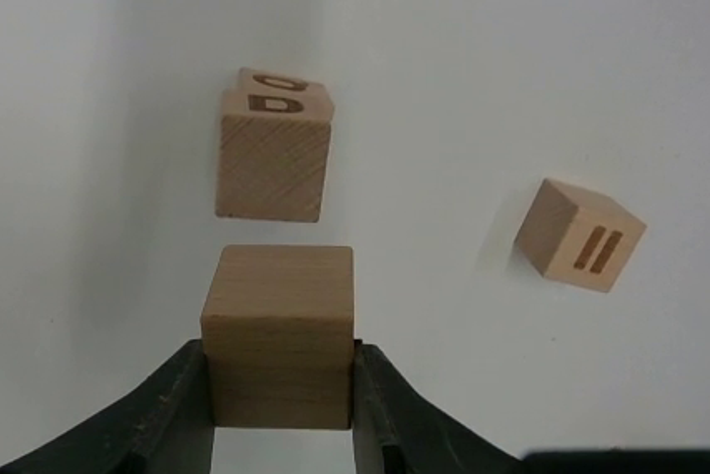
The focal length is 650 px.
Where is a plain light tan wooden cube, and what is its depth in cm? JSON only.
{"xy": [577, 235], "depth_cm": 23.6}
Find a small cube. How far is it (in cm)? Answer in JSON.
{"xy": [275, 127], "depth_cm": 17.4}
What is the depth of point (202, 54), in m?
0.218
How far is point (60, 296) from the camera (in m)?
0.258
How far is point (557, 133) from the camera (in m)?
0.246
